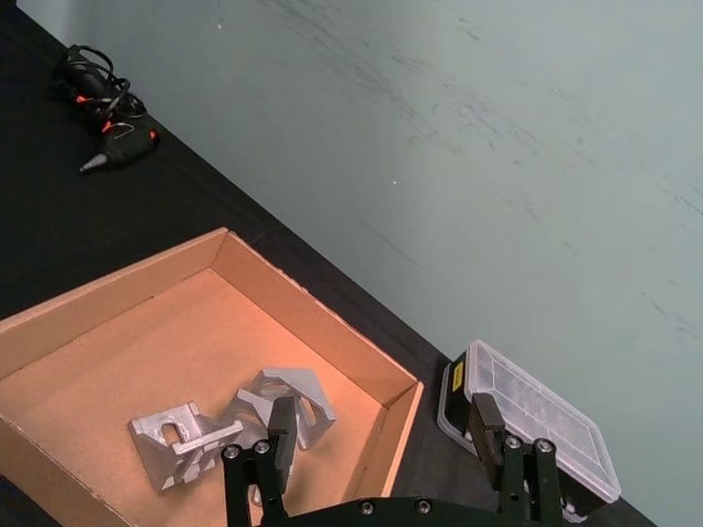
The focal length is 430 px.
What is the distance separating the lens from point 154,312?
29.3 centimetres

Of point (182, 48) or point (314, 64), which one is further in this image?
point (182, 48)

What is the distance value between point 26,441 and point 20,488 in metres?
0.033

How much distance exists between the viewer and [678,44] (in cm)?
52.2

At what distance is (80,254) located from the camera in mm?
298

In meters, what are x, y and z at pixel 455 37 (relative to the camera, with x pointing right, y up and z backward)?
(0.149, 0.323, -0.611)

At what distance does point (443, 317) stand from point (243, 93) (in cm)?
52.7

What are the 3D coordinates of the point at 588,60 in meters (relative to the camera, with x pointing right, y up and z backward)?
(0.311, 0.267, -0.561)

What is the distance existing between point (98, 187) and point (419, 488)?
0.349 meters

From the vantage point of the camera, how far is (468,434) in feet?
1.162

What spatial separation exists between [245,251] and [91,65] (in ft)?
0.837

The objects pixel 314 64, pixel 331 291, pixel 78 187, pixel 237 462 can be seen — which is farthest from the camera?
pixel 314 64

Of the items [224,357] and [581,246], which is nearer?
[224,357]

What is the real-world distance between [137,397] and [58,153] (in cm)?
24.7

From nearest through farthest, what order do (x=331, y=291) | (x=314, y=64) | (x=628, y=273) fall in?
(x=331, y=291) → (x=628, y=273) → (x=314, y=64)

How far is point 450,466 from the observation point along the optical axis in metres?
0.344

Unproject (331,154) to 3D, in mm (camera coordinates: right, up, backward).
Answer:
(-33, 187, -733)

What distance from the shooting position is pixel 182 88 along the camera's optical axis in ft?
2.642

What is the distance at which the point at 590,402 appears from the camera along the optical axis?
69.2 cm

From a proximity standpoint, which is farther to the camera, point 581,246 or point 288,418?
point 581,246

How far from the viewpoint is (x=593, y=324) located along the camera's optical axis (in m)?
0.654

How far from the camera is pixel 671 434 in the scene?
65.7 centimetres

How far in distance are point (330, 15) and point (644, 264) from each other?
59.3 centimetres
